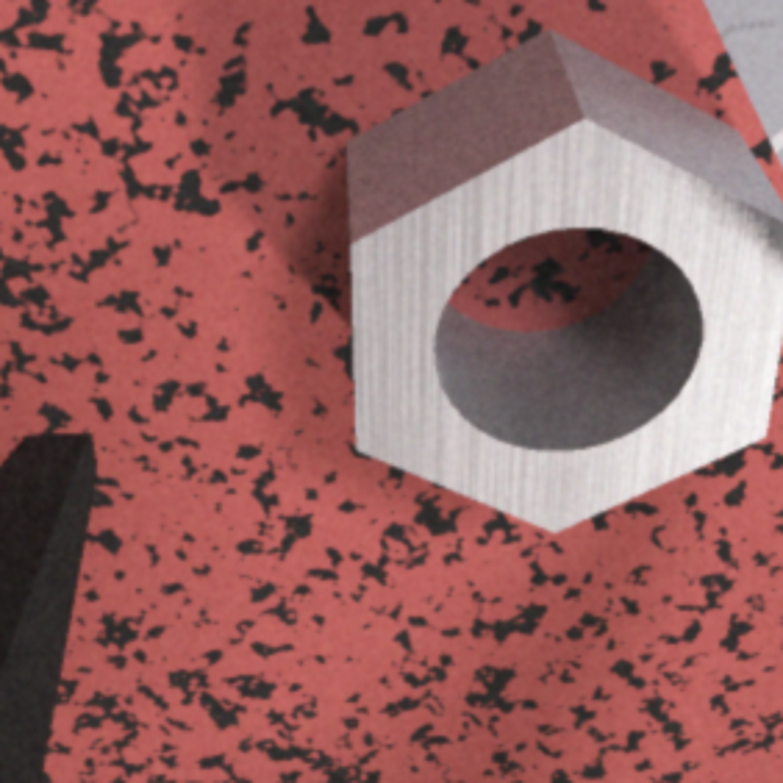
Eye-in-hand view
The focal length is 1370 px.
Question: What advance is still needed to bring the fingertips level with the nut at (603, 370)?
Options: 0.02 metres | 0.01 metres
Answer: 0.02 metres

Question: So is the nut at (603, 370) left of the fingers, or right of them?
Options: right | left
Answer: right

Question: What's the forward offset of point (728, 43) from the fingertips along the tool axis?
Options: 0.02 metres | 0.03 metres
Answer: 0.03 metres

